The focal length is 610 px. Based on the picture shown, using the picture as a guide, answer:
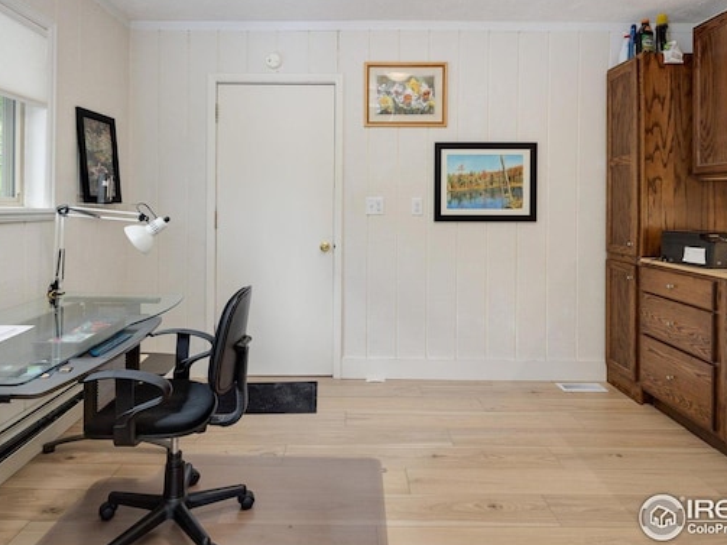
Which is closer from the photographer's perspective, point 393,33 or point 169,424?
point 169,424

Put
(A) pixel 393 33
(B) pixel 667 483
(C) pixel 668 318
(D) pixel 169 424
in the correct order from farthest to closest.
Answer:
(A) pixel 393 33
(C) pixel 668 318
(B) pixel 667 483
(D) pixel 169 424

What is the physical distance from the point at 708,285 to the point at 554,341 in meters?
1.29

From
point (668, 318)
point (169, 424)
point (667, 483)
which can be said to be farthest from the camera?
point (668, 318)

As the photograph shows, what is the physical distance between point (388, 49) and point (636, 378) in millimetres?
2562

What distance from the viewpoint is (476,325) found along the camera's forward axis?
4.09m

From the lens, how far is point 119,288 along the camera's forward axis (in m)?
3.84

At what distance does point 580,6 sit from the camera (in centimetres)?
360

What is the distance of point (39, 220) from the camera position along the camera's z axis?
112 inches

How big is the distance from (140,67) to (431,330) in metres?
2.59

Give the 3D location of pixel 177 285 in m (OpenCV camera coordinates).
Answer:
(-1.25, 0.09, 4.06)

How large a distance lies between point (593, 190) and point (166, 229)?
284 centimetres

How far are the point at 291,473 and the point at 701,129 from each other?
9.39ft

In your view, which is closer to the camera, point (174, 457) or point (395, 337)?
point (174, 457)

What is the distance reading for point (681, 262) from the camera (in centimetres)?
326

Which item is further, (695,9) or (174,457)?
(695,9)

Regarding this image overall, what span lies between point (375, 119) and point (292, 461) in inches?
89.2

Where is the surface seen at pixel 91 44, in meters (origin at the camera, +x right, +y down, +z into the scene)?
(-1.54, -1.30, 3.40)

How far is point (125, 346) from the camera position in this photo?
80.0 inches

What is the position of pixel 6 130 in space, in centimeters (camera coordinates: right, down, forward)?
(-167, -66, 280)

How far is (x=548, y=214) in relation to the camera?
4.04m

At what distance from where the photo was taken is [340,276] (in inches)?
159

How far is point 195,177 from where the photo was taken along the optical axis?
4020 mm
